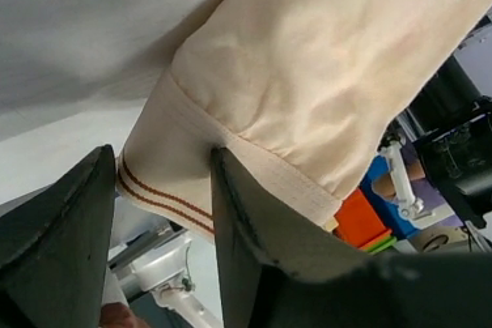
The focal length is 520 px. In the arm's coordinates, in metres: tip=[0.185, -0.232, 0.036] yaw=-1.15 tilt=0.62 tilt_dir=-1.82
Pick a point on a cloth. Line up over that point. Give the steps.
Cloth: pixel (334, 32)
Spot straight below the gripper: (164, 155)
Gap right in the picture ≈ 0.052 m
Gap up in the picture ≈ 0.027 m
Picture right, in the arm's axes = (cos(yaw), sin(yaw)) = (cos(-1.15), sin(-1.15)) = (0.408, -0.913)
Picture up, in the arm's axes = (-sin(yaw), cos(yaw)) = (0.913, 0.408)
Move = gap right × picture right + gap up × picture up = 0.052 × (0.408, -0.913) + 0.027 × (0.913, 0.408) = (0.046, -0.036) m
New position = tip + move = (0.185, -0.232) + (0.046, -0.036) = (0.231, -0.268) m
Distance to move = √(0.046² + (-0.036)²) = 0.058 m
Lined up already (within 0.02 m)? 0.058 ≥ 0.02, so no
